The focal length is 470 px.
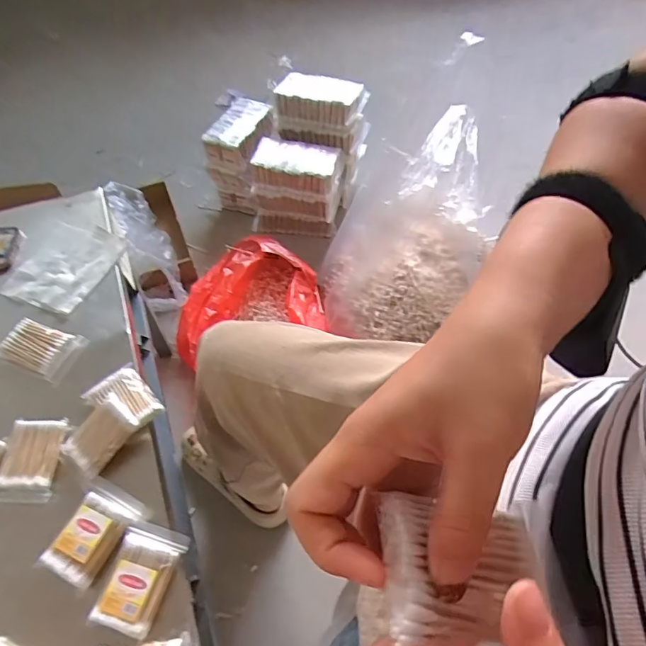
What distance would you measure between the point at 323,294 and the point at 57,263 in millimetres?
622

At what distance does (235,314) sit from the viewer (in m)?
1.080

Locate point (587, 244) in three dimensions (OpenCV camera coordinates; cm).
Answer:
(12.5, -3.7, 22.5)

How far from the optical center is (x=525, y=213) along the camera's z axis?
0.779ft

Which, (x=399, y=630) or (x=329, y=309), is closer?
(x=399, y=630)

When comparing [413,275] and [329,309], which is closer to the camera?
[413,275]

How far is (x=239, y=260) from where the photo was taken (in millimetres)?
1120

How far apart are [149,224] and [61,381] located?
0.676m

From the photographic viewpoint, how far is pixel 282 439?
492mm

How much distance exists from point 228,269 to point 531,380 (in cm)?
97.2

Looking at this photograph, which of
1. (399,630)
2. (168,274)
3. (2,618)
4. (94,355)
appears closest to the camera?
(399,630)

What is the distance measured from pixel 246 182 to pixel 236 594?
0.924 m

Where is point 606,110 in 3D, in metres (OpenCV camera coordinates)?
(0.153, -0.115, 0.256)

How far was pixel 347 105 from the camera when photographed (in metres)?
1.109

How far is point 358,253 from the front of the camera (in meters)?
1.103

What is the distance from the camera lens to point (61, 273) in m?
0.660

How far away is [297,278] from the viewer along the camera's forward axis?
43.37 inches

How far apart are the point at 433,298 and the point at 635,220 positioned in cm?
73.2

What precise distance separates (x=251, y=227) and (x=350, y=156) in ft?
1.059

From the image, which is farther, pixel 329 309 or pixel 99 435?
pixel 329 309

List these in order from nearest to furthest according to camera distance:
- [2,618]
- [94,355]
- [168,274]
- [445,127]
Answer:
[2,618]
[94,355]
[445,127]
[168,274]

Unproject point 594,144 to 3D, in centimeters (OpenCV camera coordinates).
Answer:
(14.3, -9.4, 25.0)

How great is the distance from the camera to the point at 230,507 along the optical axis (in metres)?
0.903
